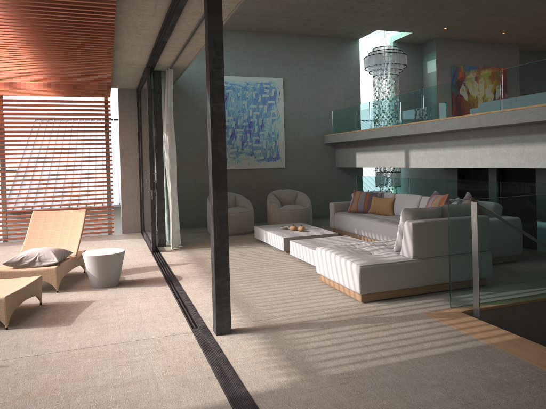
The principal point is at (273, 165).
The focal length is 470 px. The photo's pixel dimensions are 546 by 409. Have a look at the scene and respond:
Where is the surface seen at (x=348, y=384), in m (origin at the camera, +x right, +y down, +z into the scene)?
(0.46, 1.34, 2.87)

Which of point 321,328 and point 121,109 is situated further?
point 121,109

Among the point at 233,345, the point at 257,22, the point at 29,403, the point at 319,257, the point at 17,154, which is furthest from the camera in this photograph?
the point at 257,22

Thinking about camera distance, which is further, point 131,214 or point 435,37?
point 435,37

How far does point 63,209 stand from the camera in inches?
366

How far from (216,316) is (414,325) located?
1619 mm

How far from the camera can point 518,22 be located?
33.9ft

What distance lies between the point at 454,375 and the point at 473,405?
363 millimetres

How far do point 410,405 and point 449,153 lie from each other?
5.53m

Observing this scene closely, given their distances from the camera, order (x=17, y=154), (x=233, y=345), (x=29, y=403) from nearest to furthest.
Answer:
(x=29, y=403), (x=233, y=345), (x=17, y=154)

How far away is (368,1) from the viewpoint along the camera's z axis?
344 inches

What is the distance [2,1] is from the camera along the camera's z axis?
155 inches

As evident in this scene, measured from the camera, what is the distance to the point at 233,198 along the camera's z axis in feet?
31.3

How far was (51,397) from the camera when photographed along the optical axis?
9.39 feet

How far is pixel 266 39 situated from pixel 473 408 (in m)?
9.18

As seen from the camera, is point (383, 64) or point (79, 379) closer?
point (79, 379)

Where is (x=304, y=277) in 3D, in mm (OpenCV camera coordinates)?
(374, 1326, 5562)

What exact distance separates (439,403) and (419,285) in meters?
2.10

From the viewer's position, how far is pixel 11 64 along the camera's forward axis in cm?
623

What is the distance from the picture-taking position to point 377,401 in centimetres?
267

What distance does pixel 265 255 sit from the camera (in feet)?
22.6

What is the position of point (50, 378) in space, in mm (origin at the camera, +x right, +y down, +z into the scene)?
(-1469, 1413, 3116)

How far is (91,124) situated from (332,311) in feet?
49.2
